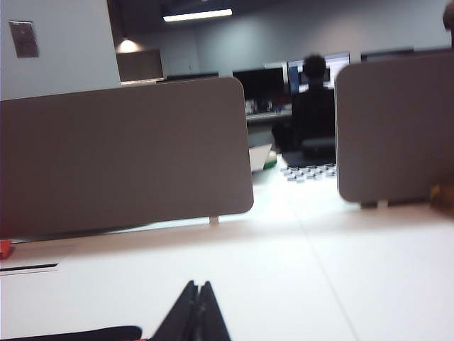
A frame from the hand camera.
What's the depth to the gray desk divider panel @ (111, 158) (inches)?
29.0 inches
